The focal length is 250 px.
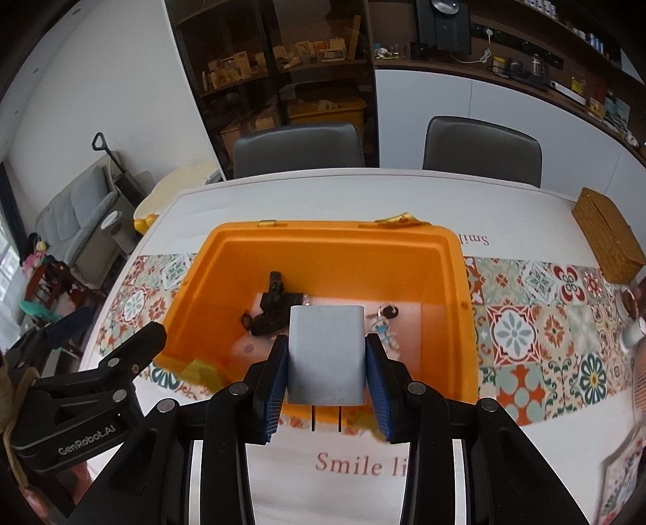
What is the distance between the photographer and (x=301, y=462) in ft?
0.807

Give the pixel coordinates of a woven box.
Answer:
(610, 238)

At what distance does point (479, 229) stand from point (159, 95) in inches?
74.19

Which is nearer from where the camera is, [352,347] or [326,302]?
[352,347]

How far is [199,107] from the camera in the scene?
0.899 m

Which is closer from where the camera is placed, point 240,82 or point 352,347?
point 352,347

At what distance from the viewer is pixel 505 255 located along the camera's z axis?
383 mm

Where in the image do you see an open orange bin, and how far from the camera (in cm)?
(452, 323), 19.3 cm

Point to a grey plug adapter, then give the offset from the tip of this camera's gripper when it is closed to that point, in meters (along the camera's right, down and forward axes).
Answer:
(327,355), offset (-0.001, -0.004, -0.029)

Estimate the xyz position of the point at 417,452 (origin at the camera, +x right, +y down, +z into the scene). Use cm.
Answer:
(2.2, 4.3, 4.7)

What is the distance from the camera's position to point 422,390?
7.0cm

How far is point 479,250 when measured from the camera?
1.307 feet

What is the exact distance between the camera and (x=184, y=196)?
687mm

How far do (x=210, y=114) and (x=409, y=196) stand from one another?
112.3 cm

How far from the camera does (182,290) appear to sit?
24.4 cm

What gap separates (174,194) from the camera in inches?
49.32

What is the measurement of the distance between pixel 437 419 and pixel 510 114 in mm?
1222

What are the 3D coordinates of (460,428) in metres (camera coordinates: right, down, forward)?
(0.041, 0.046, 0.058)

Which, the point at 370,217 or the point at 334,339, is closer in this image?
the point at 334,339

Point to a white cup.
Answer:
[634, 335]

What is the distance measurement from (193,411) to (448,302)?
212mm
